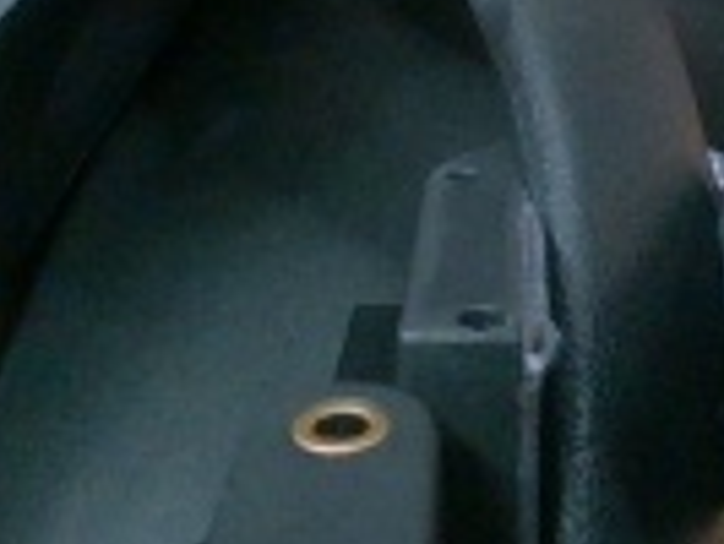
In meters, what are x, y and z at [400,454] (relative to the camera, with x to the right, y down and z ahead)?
(0.002, 0.010, 0.067)

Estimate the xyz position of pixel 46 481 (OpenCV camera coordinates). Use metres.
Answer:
(-0.038, 0.025, 0.153)

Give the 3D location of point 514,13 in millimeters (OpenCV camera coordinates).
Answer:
(13, -21, 96)

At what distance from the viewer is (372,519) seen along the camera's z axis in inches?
2.44

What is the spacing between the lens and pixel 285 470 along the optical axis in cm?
6.7

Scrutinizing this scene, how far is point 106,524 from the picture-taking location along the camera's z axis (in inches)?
5.77

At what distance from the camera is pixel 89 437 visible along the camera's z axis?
0.155 m

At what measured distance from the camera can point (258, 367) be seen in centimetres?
15.4

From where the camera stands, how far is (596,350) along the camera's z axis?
83mm

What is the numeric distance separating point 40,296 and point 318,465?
10.5cm

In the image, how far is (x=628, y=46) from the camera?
0.096 metres

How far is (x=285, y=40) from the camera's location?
0.175 metres

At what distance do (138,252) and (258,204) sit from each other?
17mm

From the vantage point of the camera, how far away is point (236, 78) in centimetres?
17.4

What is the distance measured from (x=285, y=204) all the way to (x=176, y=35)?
0.100 ft

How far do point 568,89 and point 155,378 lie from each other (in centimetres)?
8.3

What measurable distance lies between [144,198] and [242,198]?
1.3 cm
